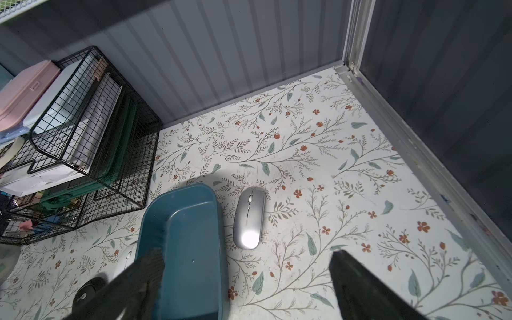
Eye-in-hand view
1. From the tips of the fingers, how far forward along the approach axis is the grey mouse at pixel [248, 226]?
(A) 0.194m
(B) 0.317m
A
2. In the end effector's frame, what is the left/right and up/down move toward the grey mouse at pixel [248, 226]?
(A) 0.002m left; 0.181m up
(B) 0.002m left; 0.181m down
B
